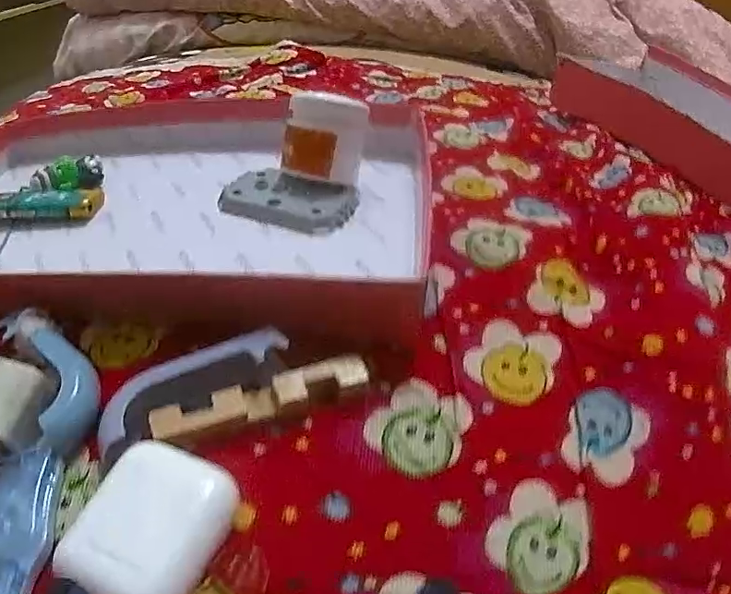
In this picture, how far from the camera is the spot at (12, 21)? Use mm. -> Approx. 1262 millimeters
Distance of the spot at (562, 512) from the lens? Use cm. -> Approx. 16.9 centimeters
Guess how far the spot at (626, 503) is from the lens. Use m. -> Approx. 0.168 meters
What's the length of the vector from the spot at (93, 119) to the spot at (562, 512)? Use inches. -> Approx. 13.6 inches
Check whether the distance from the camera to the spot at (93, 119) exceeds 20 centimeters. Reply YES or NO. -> YES
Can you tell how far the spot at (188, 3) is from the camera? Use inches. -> Approx. 30.0 inches
